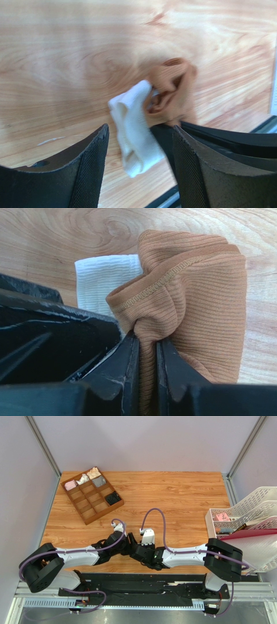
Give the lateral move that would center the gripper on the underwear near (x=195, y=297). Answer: With respect to the gripper tips, the lateral displacement of the underwear near (x=195, y=297) is 21mm to the right.
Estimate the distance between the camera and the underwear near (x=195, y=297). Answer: The distance between the lens and the underwear near (x=195, y=297) is 124mm.
